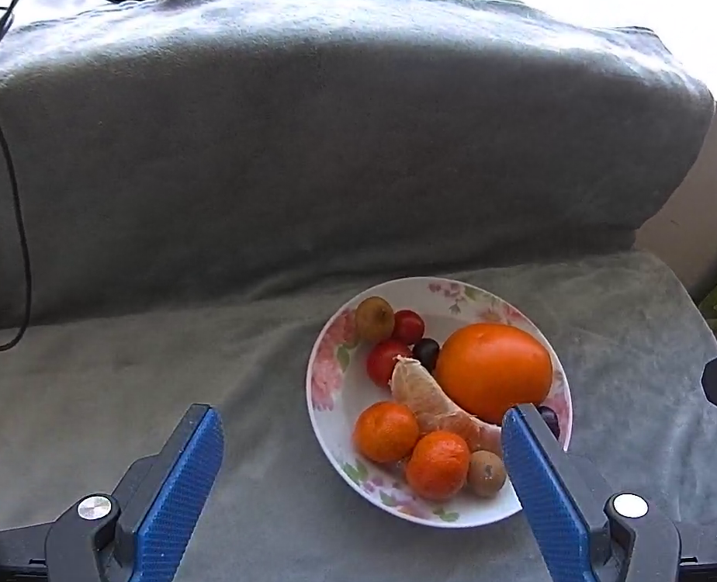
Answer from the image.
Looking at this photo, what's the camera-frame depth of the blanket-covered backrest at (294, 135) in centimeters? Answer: 27.7
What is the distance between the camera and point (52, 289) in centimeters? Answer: 31.4
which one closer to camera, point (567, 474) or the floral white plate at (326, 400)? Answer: point (567, 474)
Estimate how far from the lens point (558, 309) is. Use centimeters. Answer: 39.0
